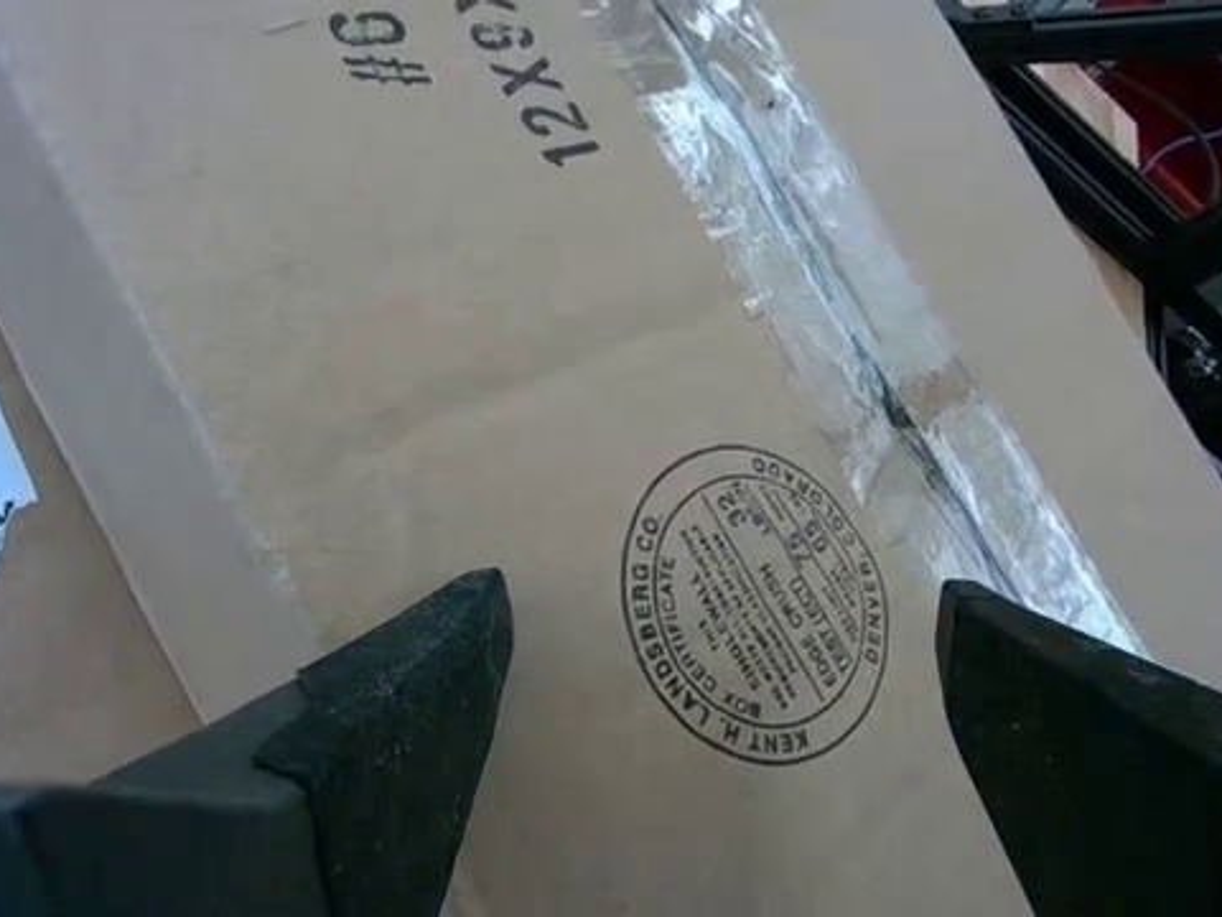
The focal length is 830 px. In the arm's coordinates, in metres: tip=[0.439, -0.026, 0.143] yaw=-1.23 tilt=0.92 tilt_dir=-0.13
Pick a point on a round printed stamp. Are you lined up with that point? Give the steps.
Round printed stamp: pixel (752, 607)
Where the gripper would land if it went straight down: (646, 639)
Offset right in the image ≈ 0.019 m
Offset up in the image ≈ 0.007 m
Image right, in the arm's axes = (cos(yaw), sin(yaw)) = (cos(-1.23), sin(-1.23)) = (0.334, -0.942)
Image up, in the arm's axes = (-sin(yaw), cos(yaw)) = (0.942, 0.334)
Move = offset right · image right + offset up · image up = 0.019 · (0.334, -0.942) + 0.007 · (0.942, 0.334) = (0.013, -0.016) m
New position = tip + move = (0.439, -0.026) + (0.013, -0.016) = (0.452, -0.042) m
Distance to move = √(0.013² + (-0.016)²) = 0.021 m
Lined up (within 0.02 m)? 0.021 ≥ 0.02, so no
